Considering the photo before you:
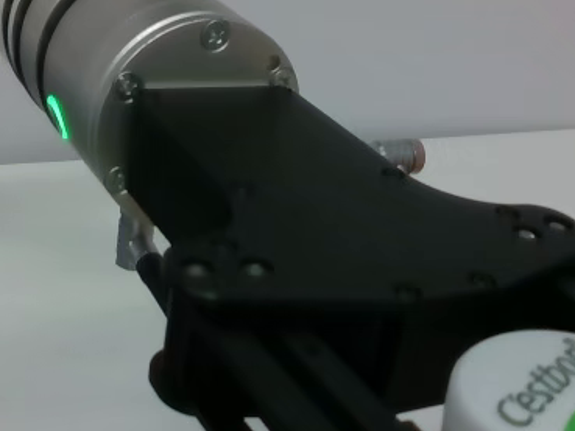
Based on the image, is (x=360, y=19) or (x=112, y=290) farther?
(x=360, y=19)

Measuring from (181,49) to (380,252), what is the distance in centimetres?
9.3

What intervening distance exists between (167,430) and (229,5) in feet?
1.181

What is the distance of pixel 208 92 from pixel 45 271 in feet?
1.167

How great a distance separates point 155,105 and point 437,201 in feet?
0.251

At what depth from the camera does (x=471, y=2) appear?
0.725m

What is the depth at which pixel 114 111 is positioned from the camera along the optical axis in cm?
24.0

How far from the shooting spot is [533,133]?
0.782 m

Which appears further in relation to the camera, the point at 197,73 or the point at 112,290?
the point at 112,290

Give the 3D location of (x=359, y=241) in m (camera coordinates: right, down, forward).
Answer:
(0.014, 0.005, 0.181)

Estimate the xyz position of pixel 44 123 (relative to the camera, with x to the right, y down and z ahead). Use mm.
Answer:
(-184, -70, 713)

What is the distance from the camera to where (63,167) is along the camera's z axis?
0.707 m

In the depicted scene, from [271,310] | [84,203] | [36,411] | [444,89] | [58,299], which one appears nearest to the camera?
[271,310]

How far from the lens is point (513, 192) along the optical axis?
68.5cm

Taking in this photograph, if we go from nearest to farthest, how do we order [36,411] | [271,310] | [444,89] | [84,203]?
[271,310], [36,411], [84,203], [444,89]

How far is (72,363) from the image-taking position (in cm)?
48.9

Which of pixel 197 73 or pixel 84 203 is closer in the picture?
pixel 197 73

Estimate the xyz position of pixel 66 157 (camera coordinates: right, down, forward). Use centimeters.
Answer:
(-17.2, -4.5, 73.0)

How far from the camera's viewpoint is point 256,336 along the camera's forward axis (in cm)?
16.2

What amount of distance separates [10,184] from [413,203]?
21.05 inches

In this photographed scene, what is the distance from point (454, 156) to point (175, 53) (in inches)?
20.47

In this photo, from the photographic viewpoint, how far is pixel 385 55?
0.735m

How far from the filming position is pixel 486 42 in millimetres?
743
